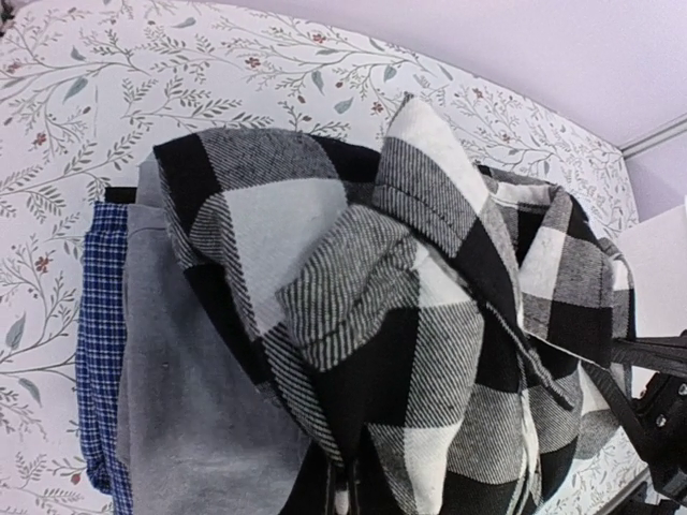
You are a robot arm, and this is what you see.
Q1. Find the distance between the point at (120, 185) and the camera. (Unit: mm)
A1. 262 millimeters

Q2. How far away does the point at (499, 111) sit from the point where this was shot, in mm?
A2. 472 millimeters

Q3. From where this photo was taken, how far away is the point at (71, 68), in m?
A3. 0.258 meters

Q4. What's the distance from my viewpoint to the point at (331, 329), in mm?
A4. 77 millimeters

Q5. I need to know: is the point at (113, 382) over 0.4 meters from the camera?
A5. no

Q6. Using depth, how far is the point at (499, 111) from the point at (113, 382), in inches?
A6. 21.6 inches

